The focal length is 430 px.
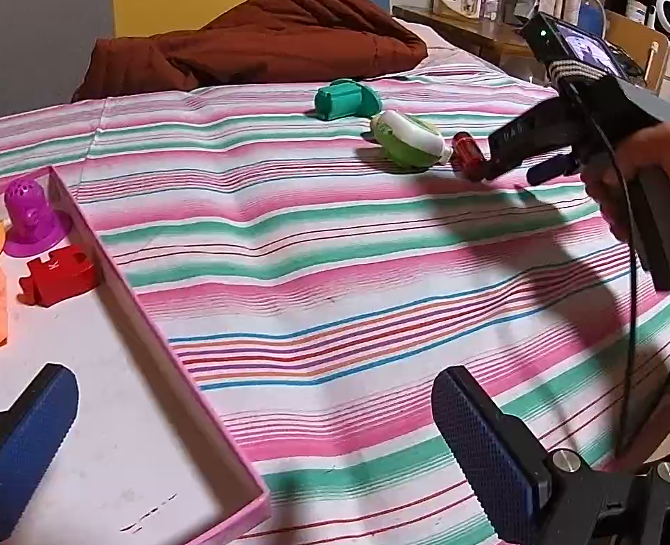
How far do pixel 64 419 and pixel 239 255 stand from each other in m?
0.185

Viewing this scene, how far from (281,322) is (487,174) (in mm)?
248

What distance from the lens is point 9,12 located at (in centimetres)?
64.8

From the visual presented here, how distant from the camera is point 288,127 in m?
0.419

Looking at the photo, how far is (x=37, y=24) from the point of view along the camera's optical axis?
2.285 ft

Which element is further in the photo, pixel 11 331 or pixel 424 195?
pixel 424 195

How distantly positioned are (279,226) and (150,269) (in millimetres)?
94

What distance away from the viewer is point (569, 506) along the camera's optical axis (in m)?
0.062

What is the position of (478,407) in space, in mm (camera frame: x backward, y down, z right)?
(-95, 32, 35)

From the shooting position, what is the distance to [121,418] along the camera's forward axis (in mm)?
165

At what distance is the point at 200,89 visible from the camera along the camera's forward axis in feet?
1.655

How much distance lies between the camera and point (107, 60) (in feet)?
1.429

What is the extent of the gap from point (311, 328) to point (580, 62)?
9.56 inches

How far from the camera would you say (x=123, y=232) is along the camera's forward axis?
0.264 m

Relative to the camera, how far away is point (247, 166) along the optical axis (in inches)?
13.77

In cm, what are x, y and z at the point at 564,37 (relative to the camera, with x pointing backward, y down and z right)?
(-23.3, -15.4, 16.9)

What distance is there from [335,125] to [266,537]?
0.395m

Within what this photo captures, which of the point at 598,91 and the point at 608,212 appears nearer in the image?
the point at 598,91

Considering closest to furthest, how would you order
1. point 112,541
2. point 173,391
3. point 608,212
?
point 112,541, point 173,391, point 608,212

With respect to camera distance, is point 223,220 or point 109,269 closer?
point 109,269

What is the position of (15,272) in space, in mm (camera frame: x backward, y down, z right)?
(-222, 4, -206)

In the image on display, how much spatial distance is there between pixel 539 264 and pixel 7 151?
517 mm

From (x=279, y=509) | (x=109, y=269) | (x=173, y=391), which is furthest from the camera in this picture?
(x=109, y=269)
